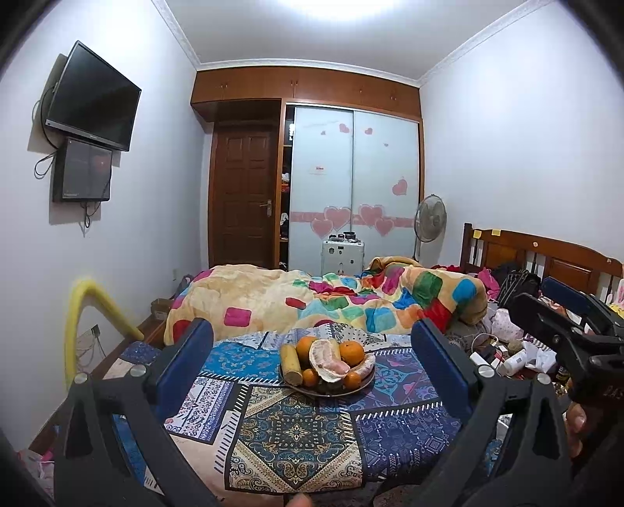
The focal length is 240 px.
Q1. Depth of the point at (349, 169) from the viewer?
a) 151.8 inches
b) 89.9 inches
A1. b)

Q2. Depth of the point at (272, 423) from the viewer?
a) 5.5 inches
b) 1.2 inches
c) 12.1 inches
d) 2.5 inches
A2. c)

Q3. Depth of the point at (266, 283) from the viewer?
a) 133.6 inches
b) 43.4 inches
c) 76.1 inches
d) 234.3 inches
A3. b)

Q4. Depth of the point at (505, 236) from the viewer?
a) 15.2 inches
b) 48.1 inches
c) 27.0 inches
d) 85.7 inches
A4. b)

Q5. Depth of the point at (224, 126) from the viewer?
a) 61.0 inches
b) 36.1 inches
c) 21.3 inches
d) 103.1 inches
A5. d)

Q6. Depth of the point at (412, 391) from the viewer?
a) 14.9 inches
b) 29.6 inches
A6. a)

